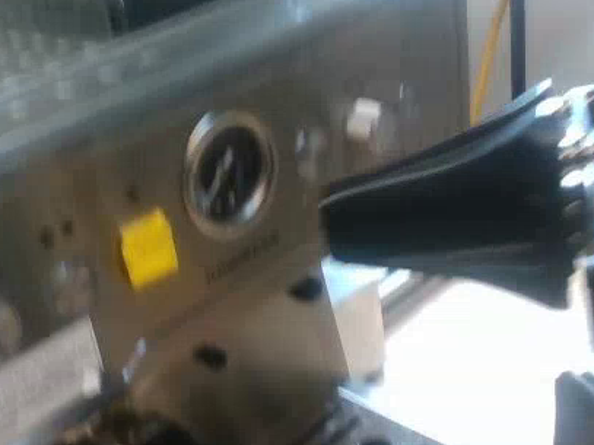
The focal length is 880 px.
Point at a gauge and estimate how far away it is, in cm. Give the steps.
Position in the image: (231, 155)
Edges: (229, 113), (229, 235)
Span in pixels = 235 - 113 = 122 px
True span ≈ 4.5 cm
Depth = focal length · true span / span in pixels = 880 · 4.5 / 122 = 32.5 cm
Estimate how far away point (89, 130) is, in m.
0.28
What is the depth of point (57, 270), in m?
0.28
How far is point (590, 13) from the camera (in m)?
1.15
